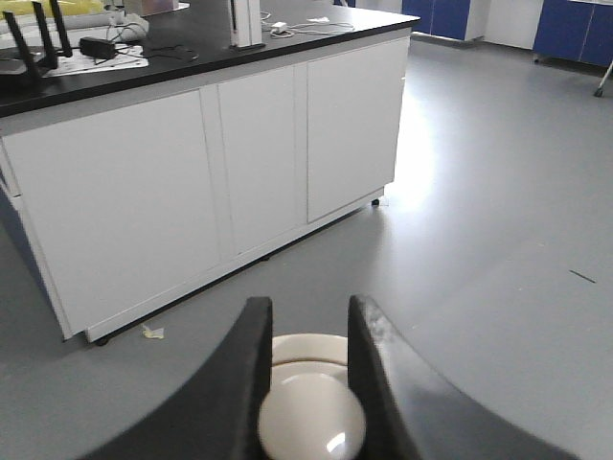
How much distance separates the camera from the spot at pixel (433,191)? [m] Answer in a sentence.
Looking through the camera, the spot at pixel (433,191) is about 2.24m away.

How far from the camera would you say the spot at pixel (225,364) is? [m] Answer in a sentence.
The spot at pixel (225,364) has a depth from the camera of 0.08m.

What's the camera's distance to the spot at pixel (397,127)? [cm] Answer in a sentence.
Looking through the camera, the spot at pixel (397,127) is about 200cm away.

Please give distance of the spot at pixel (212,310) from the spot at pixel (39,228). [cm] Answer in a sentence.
The 3D distance between the spot at pixel (212,310) and the spot at pixel (39,228) comes to 59cm.

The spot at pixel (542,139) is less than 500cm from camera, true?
yes

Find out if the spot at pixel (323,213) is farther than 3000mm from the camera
no

